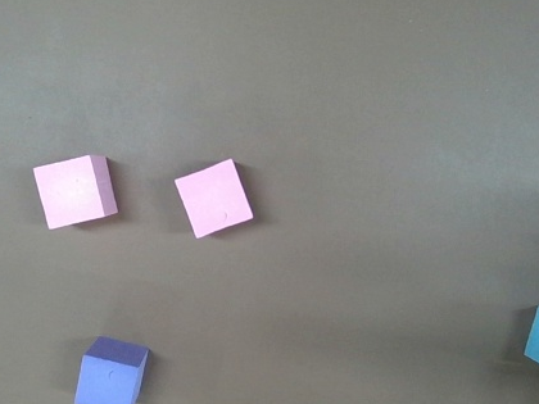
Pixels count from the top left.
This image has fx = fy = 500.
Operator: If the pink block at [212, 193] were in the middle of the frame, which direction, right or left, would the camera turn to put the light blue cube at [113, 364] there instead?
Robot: left
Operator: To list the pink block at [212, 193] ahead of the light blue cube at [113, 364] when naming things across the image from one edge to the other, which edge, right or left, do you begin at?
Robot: right
